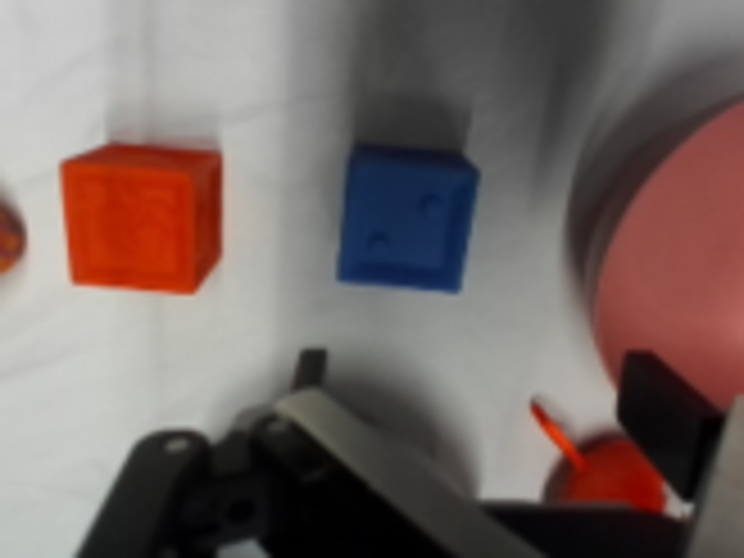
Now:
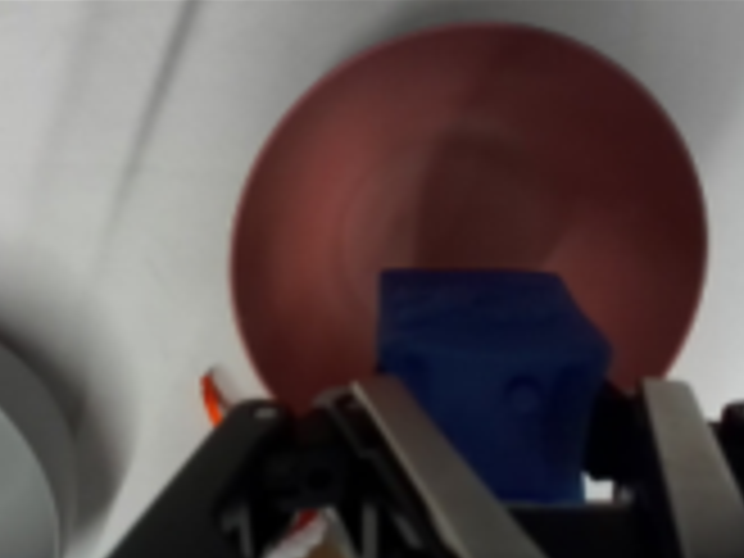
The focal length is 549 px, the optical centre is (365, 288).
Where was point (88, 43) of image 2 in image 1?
hidden
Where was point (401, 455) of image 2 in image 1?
on the gripper
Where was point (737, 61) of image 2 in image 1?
out of view
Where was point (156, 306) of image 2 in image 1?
[478, 361]
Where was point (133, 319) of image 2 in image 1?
[462, 377]
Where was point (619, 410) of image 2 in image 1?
on the gripper
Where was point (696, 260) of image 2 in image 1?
out of view
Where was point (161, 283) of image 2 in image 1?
[478, 343]
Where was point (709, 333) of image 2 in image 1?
out of view
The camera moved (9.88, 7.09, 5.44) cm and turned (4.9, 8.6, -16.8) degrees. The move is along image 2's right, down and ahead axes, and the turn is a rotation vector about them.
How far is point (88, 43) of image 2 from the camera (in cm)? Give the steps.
In image 1: hidden, so can't triangulate
Depth ≈ 23.1 cm
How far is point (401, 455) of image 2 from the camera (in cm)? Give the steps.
In image 1: it moves with the camera, so can't triangulate
Depth ≈ 8.9 cm
